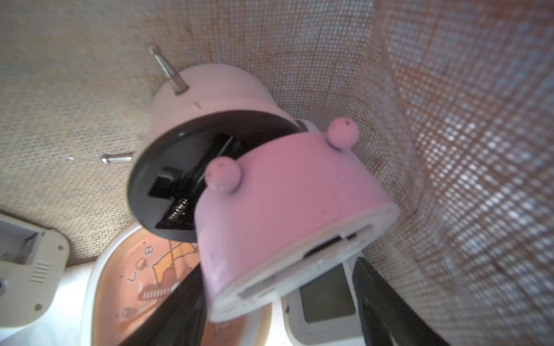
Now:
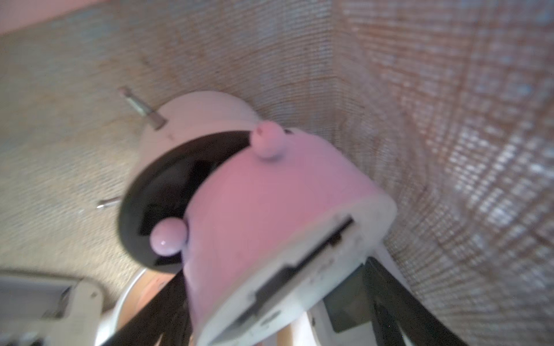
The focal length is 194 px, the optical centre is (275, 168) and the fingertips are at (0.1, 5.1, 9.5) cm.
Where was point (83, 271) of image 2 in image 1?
[53, 220]
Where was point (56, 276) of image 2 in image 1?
[23, 219]
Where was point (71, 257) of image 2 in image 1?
[46, 204]
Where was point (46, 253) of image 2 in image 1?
[20, 192]
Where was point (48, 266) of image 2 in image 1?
[17, 207]
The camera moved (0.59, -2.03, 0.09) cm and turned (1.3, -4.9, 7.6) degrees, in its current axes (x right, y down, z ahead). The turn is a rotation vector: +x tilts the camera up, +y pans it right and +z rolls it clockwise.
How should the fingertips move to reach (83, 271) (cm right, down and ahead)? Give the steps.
In image 1: (53, 220)
Lens distortion: small, but non-square pixels can throw off triangulation
Depth ≈ 16.4 cm
Right of the camera ≈ -16.3 cm
Down from the camera ≈ 8.1 cm
From the fingertips = (right, down, depth) - fingertips = (-16.3, 8.1, 16.4) - (0.1, 5.1, 9.5) = (-16.4, 3.0, 6.9) cm
Between the fingers? no
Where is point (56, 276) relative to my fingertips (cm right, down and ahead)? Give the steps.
In image 1: (23, 219)
Lens distortion: small, but non-square pixels can throw off triangulation
Depth ≈ 15.8 cm
Right of the camera ≈ -17.8 cm
Down from the camera ≈ 8.2 cm
From the fingertips = (right, down, depth) - fingertips = (-17.8, 8.2, 15.8) - (0.1, 5.1, 9.5) = (-17.9, 3.1, 6.3) cm
Between the fingers? no
